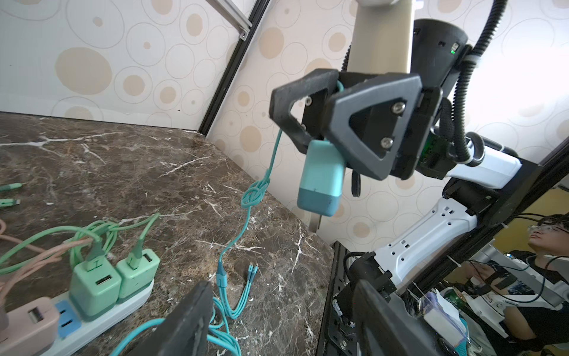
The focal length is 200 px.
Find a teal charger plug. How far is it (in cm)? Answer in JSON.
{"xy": [320, 182], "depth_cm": 13.0}
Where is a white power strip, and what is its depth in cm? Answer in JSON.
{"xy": [101, 320], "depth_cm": 21.2}
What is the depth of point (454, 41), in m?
0.17
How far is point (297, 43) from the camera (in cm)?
73.1
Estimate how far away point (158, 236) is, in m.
0.36
